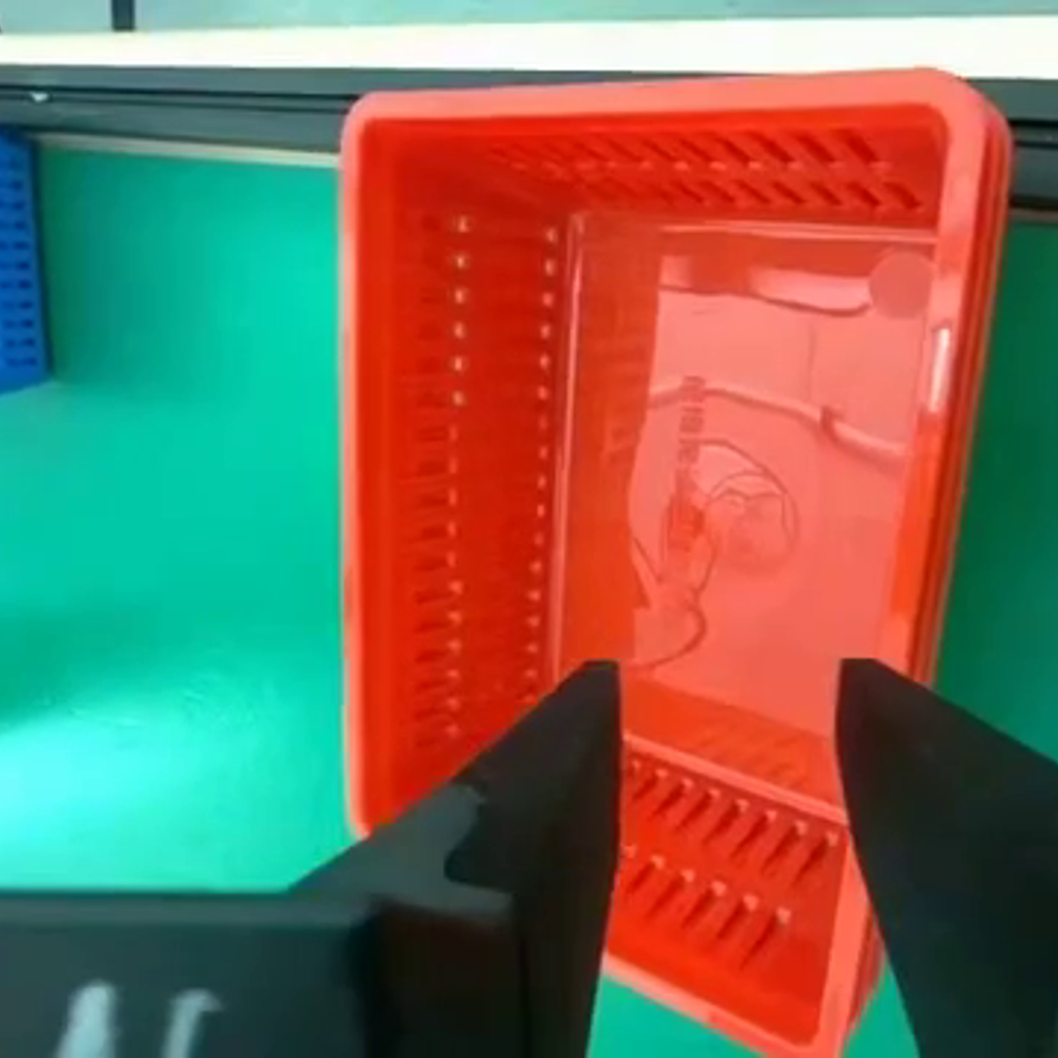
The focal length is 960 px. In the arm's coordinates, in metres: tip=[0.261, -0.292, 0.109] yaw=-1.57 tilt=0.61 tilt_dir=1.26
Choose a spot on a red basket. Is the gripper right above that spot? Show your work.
Red basket: at (674, 265)
Going straight down, the gripper lands at: (973, 549)
Gap right in the picture ≈ -0.064 m
Gap up in the picture ≈ 0.058 m
Picture right, in the arm's axes = (cos(yaw), sin(yaw)) = (cos(-1.57), sin(-1.57)) = (0.001, -1.000)
Picture up, in the arm's axes = (-sin(yaw), cos(yaw)) = (1.000, 0.001)
Move = gap right × picture right + gap up × picture up = -0.064 × (0.001, -1.000) + 0.058 × (1.000, 0.001) = (0.058, 0.064) m
Goal = tip + move = (0.261, -0.292) + (0.058, 0.064) = (0.319, -0.228) m
Distance to move = √(0.058² + 0.064²) = 0.086 m
Lined up (within 0.02 m)? 0.086 ≥ 0.02, so no
